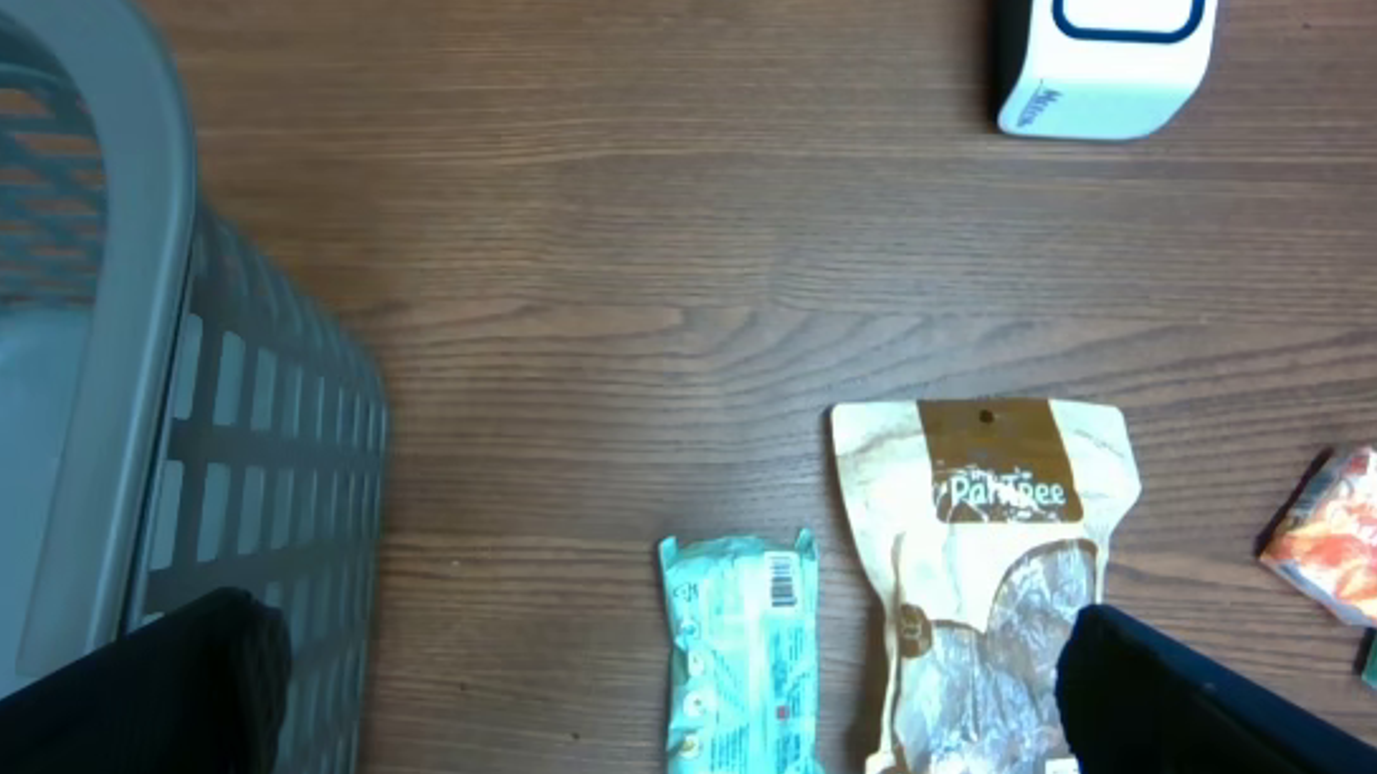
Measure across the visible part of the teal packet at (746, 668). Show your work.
Real span ≈ 6.8 cm
Opposite edges: (671, 672), (815, 666)
Span in the image = sqrt((815 - 671)^2 + (672 - 666)^2) = 144 px
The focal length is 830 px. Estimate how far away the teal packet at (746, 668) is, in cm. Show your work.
Depth = focal length * real span / span in the image = 830 * 6.8 / 144 = 39.2 cm
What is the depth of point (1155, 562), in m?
0.41
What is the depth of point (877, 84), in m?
0.46
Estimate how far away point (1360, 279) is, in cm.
44.0
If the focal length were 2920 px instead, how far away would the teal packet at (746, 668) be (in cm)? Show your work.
Depth = focal length * real span / span in the image = 2920 * 6.8 / 144 = 137.9 cm
